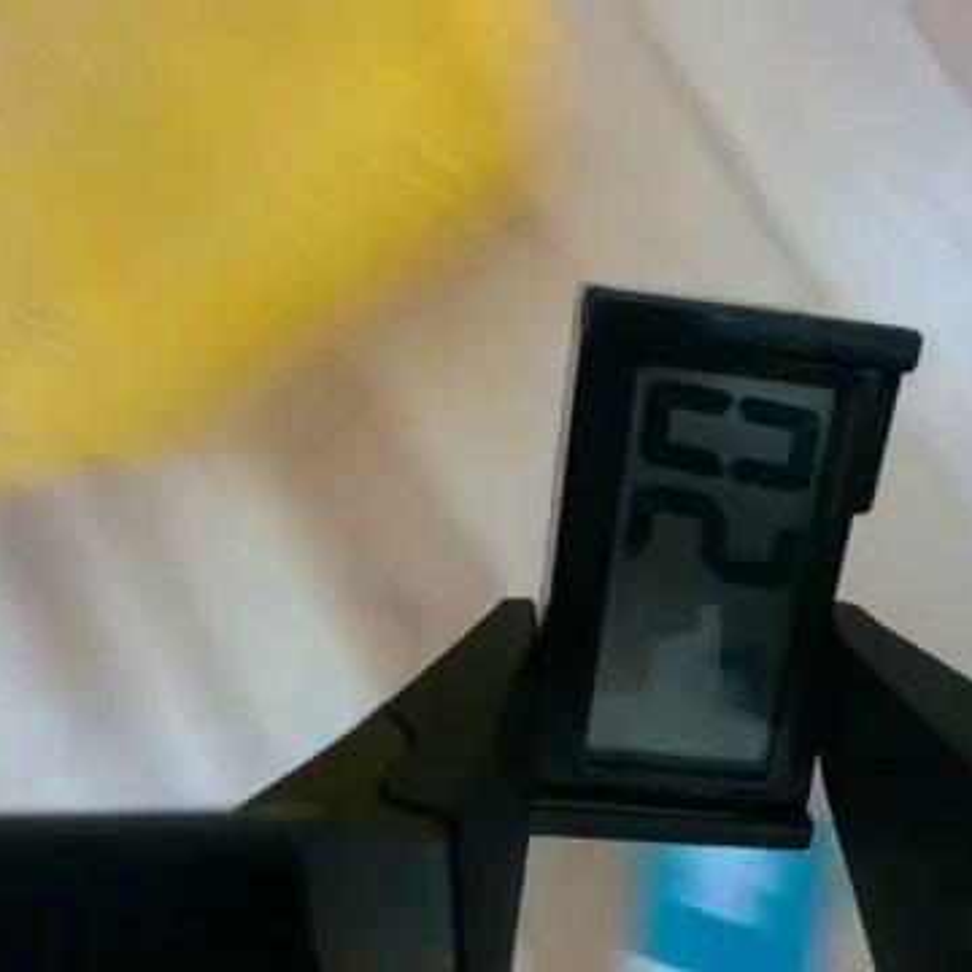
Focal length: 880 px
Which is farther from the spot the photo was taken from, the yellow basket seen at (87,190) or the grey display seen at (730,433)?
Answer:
the yellow basket
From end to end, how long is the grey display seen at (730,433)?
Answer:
approx. 1.6 inches
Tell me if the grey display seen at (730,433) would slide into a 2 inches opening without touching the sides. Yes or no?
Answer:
yes
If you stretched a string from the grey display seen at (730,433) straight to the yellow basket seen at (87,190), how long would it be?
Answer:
approx. 8.5 inches
